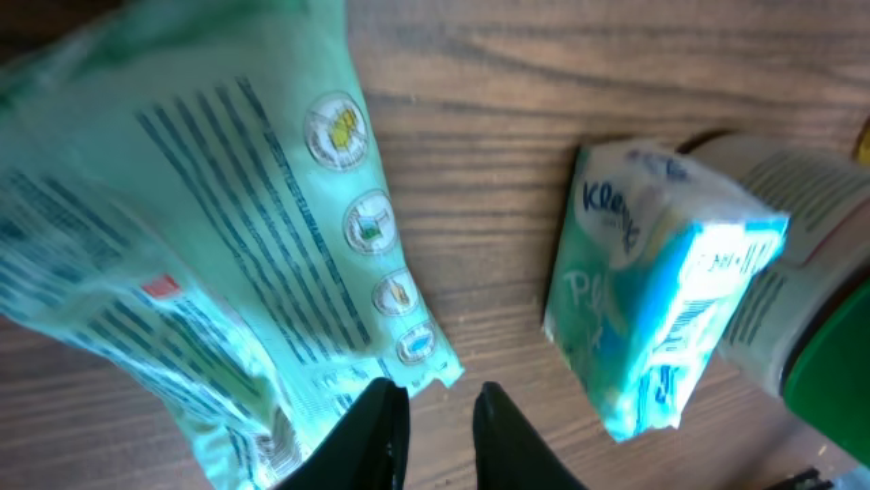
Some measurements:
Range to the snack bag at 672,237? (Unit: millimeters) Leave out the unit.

96

